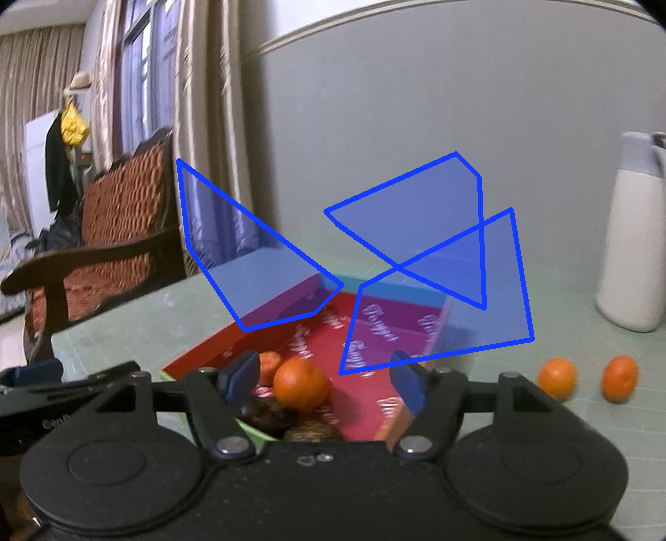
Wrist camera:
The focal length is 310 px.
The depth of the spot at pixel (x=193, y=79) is 24 inches.
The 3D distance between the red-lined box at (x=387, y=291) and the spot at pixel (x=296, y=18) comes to 28 inches.
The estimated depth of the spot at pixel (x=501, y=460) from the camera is 2 inches.
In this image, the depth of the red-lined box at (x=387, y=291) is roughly 14 inches.
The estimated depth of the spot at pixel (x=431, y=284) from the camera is 19 inches.
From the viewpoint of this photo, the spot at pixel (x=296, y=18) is 22 inches away.
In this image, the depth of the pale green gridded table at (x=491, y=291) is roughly 17 inches.
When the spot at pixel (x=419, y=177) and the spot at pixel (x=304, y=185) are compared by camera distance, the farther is the spot at pixel (x=304, y=185).
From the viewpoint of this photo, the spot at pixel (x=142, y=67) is 56 inches away.
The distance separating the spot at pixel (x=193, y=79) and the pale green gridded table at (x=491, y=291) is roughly 32 inches.
